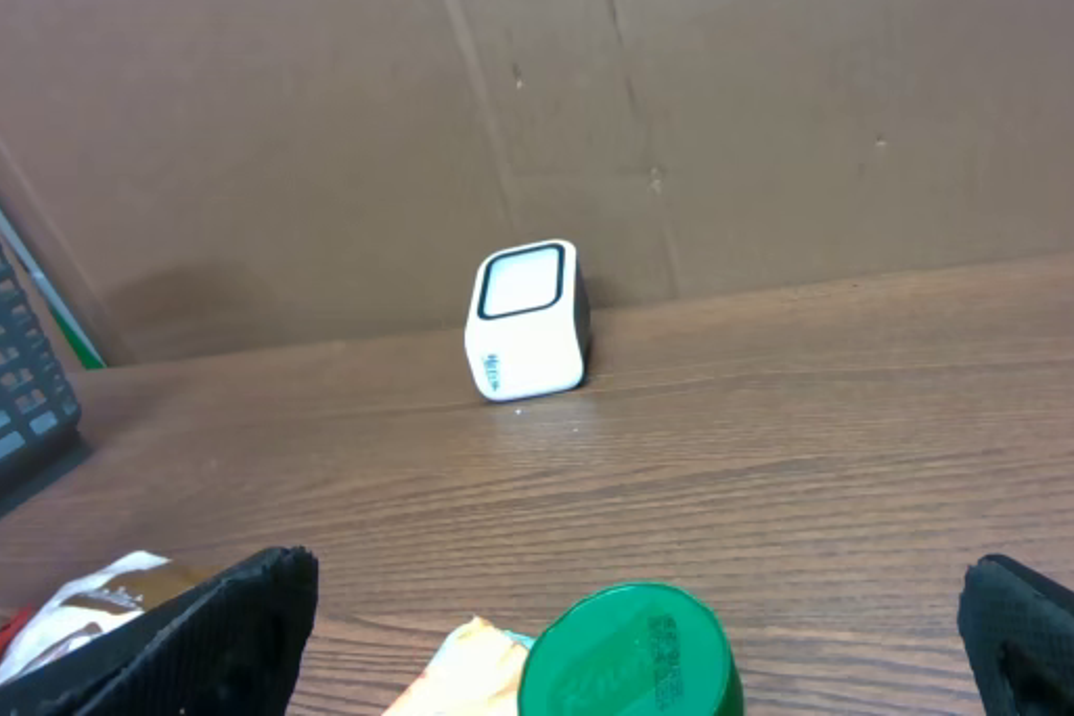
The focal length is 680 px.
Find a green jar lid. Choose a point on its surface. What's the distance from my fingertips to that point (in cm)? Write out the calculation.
Where the fingertips would meet: pixel (639, 586), depth ≈ 9.5 cm
Green jar lid: pixel (631, 656), depth ≈ 20.4 cm
Ahead = object depth - fingertip depth = 20.4 - 9.5 = 10.9 cm
Right of the fingertips ≈ -0.3 cm
Down from the fingertips ≈ 6.2 cm
Total distance = √(ahead² + right² + down²) = √(10.9² + (-0.3)² + 6.2²) = 12.5 cm
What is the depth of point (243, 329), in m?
0.826
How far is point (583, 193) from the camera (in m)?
0.631
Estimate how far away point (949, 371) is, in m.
0.439
